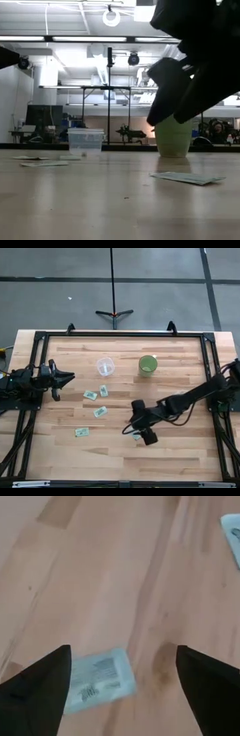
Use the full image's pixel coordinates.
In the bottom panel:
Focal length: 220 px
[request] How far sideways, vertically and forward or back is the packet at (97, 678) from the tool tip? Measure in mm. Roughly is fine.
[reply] Left 17 mm; down 40 mm; forward 33 mm
